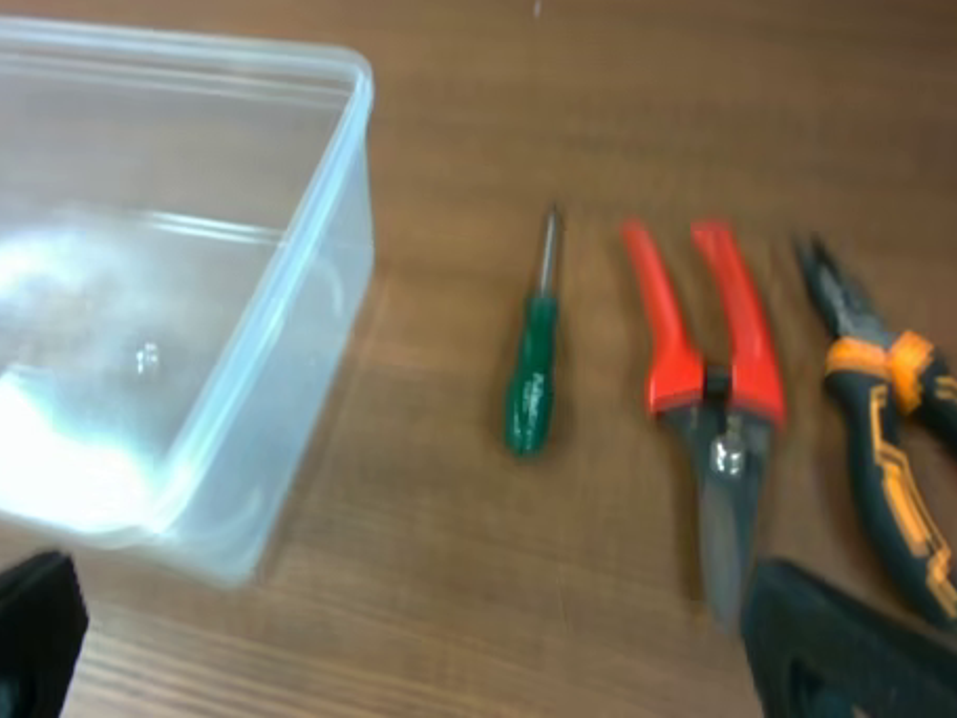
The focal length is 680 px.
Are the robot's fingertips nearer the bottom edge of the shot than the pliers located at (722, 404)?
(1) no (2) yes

2

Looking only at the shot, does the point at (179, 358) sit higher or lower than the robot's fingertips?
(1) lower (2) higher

2

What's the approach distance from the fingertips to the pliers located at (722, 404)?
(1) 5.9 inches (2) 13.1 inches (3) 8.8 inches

1

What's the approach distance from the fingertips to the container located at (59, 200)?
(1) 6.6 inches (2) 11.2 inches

2

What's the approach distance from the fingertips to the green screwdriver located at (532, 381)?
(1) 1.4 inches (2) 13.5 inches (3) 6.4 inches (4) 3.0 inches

3

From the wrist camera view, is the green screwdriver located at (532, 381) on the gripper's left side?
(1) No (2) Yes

1

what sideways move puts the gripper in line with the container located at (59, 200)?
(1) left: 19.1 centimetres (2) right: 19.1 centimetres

1

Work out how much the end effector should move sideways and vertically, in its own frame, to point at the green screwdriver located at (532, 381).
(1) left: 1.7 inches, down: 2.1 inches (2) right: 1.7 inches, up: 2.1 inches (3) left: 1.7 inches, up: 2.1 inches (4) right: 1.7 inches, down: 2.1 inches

4

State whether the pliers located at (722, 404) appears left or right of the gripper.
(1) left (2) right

2

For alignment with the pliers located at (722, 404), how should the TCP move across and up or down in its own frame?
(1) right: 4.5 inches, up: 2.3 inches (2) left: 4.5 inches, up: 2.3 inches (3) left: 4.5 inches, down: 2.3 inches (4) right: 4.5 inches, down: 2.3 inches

4

